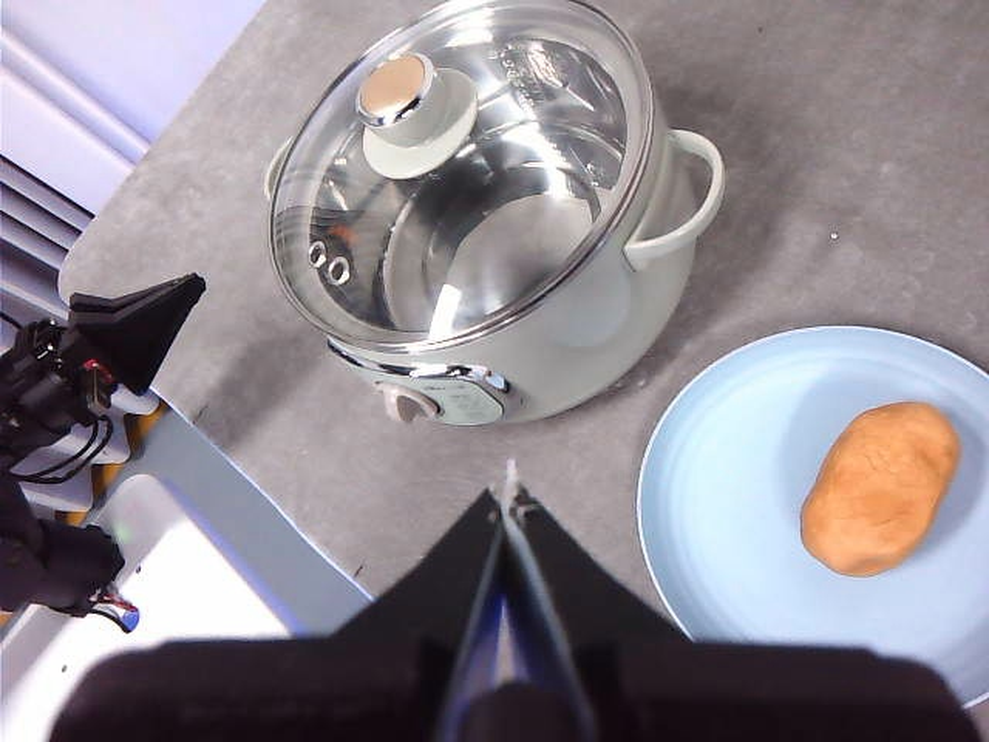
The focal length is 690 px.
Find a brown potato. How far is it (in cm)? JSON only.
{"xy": [870, 509], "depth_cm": 31.8}
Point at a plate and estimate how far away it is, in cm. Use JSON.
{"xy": [739, 444], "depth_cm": 40.2}
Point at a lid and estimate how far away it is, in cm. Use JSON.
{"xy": [435, 189], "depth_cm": 50.2}
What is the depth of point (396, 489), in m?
0.489
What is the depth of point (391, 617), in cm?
8.3
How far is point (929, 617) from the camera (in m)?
0.338
